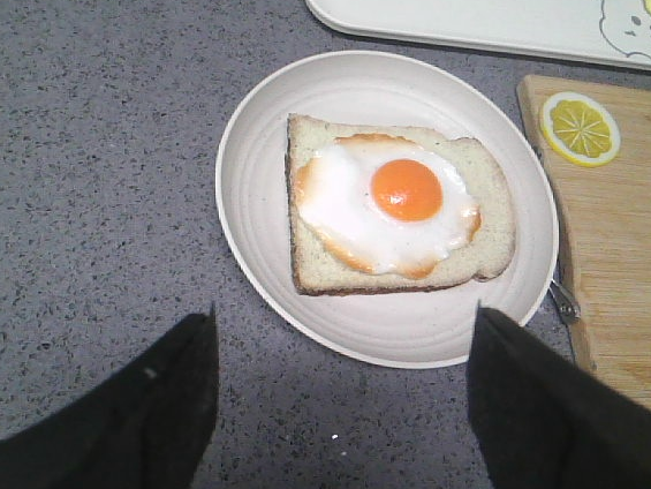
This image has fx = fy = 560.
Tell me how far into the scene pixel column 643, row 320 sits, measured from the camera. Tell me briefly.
The camera is separated from pixel column 643, row 320 by 33.0 cm.
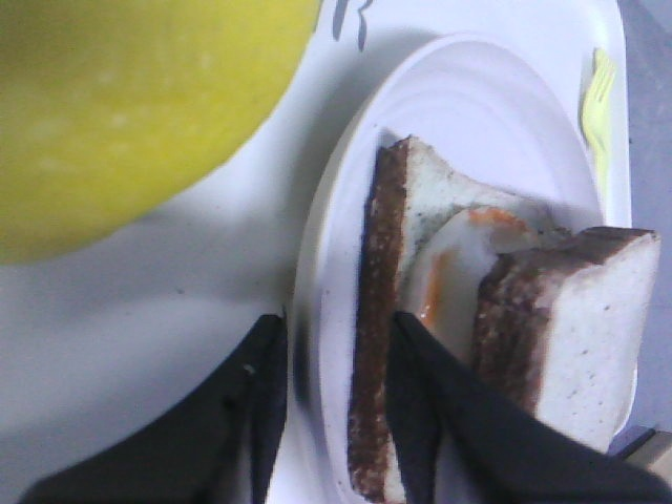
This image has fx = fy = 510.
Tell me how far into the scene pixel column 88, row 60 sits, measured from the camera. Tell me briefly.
The camera is separated from pixel column 88, row 60 by 6.8 cm.
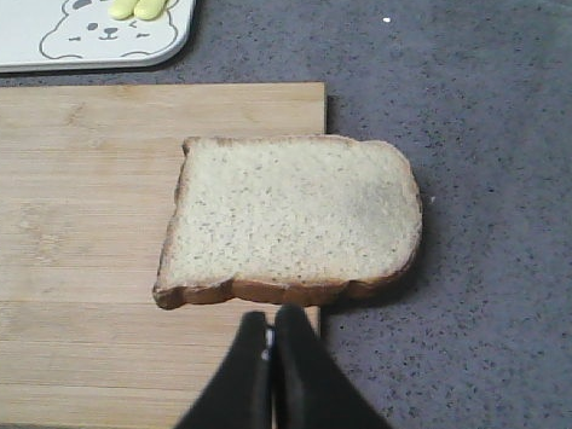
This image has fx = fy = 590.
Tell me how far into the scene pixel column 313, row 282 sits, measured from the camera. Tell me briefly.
The camera is separated from pixel column 313, row 282 by 29.9 cm.
